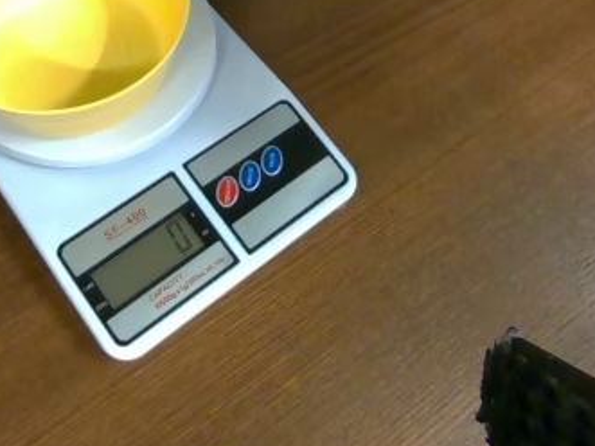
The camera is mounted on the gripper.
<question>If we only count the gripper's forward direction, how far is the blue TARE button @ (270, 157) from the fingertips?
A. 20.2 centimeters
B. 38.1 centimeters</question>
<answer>A</answer>
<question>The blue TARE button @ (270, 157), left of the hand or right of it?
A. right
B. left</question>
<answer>A</answer>
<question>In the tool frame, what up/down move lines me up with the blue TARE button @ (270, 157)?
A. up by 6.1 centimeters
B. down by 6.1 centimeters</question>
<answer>B</answer>
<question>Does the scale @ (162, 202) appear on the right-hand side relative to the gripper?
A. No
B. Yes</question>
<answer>A</answer>
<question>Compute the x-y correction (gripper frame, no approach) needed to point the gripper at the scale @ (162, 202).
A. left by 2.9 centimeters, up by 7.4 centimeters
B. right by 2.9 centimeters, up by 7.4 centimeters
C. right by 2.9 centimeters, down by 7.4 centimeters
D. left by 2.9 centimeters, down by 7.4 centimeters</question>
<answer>D</answer>
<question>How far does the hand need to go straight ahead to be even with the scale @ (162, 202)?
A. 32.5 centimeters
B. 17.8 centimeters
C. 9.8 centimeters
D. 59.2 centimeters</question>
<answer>B</answer>
